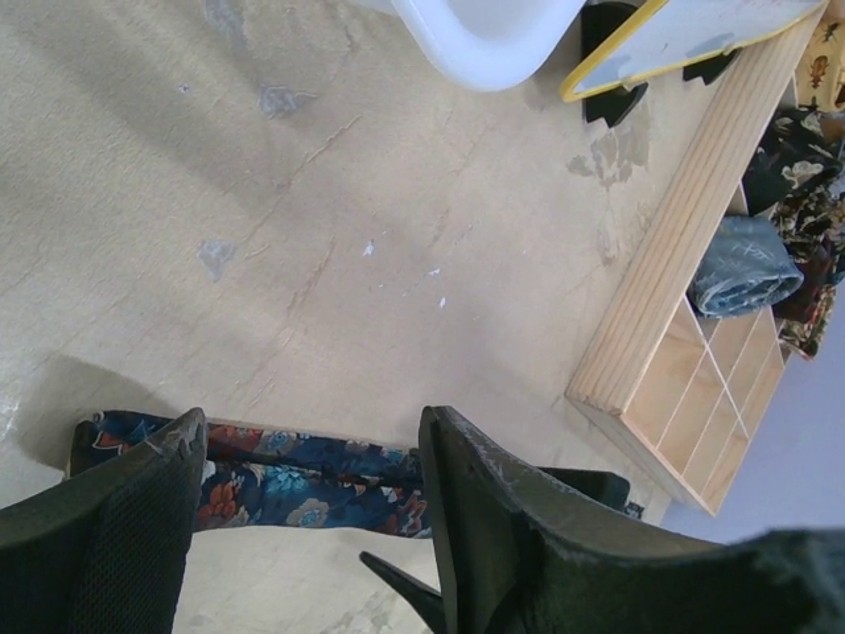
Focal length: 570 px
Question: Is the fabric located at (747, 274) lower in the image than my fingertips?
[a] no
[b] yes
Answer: [a]

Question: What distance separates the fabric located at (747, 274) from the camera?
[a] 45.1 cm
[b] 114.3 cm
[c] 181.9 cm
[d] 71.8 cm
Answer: [a]

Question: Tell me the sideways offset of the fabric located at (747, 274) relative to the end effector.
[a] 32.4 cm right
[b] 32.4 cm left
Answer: [a]

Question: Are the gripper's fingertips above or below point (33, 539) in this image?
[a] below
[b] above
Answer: [b]

